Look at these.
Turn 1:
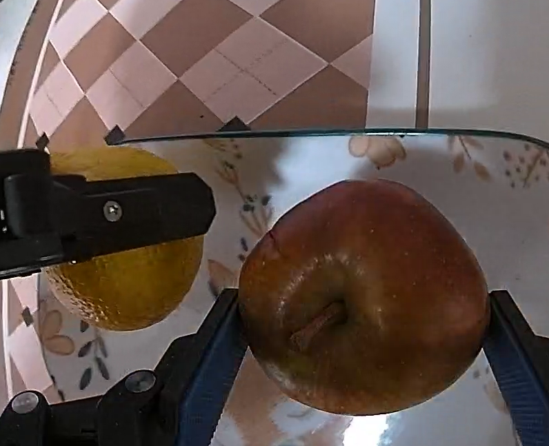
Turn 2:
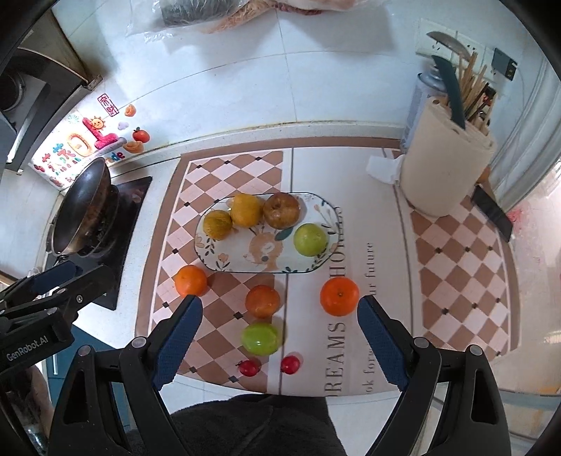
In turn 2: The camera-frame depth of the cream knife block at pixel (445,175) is twenty-seven centimetres.
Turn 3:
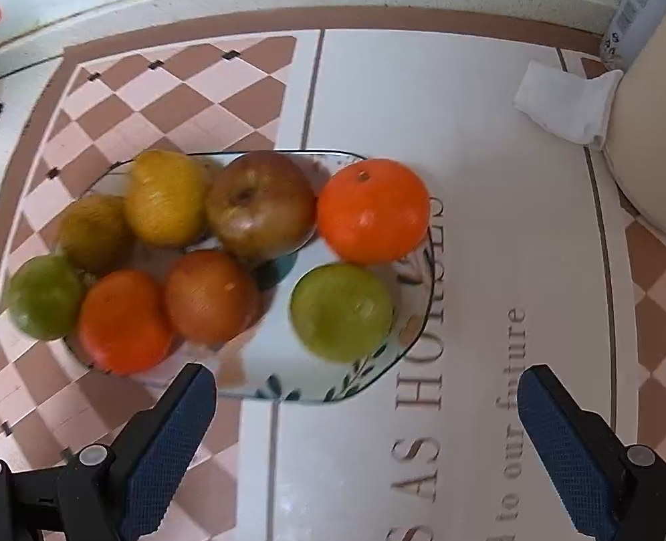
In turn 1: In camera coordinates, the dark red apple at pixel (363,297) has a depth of nine centimetres.
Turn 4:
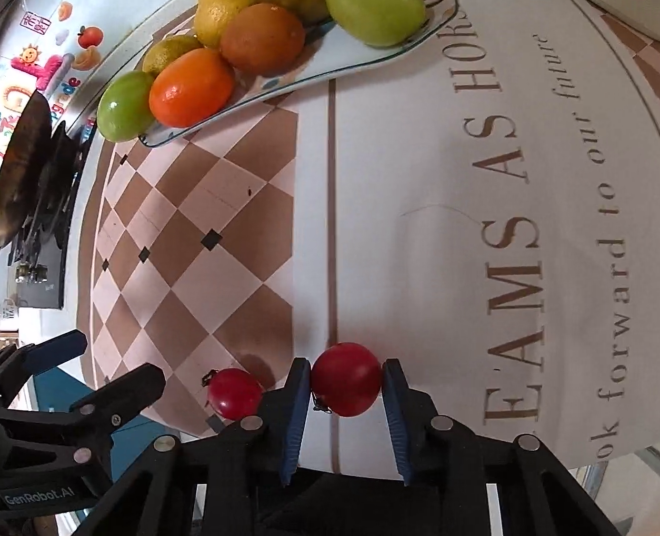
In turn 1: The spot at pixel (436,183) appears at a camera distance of thirteen centimetres.
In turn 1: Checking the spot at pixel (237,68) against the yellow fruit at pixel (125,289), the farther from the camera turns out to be the spot at pixel (237,68).
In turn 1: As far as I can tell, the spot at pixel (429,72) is fifteen centimetres from the camera.
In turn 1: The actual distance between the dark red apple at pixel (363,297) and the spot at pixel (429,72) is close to eleven centimetres.
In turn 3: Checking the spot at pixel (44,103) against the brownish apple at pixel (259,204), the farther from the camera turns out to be the spot at pixel (44,103).
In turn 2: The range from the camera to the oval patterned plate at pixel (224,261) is thirty-nine centimetres.
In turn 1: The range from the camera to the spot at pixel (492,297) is nine centimetres.
